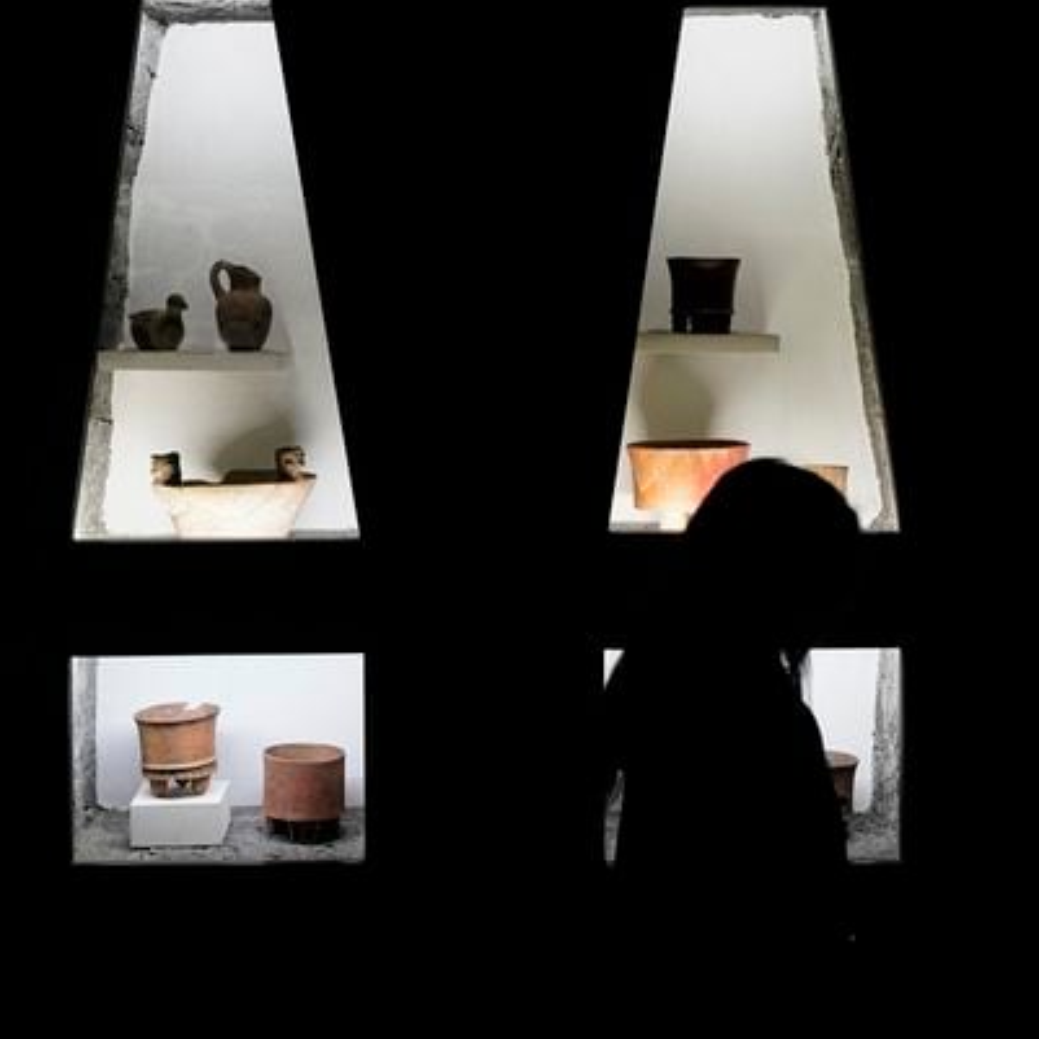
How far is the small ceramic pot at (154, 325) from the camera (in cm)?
260.7
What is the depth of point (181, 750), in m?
2.629
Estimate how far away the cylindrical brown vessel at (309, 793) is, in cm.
261.7
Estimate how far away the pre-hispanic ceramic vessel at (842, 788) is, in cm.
262.7
